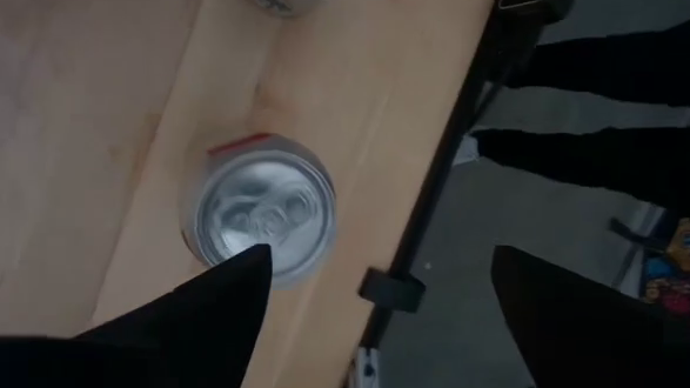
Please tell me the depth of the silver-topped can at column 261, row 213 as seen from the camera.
14.3 cm.
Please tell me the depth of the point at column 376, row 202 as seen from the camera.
30.1 cm.
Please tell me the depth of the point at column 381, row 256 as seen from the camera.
31.3 cm.
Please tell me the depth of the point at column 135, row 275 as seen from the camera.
24.7 cm.
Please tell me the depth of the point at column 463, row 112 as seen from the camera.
31.2 cm.
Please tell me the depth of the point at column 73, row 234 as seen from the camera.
23.0 cm.
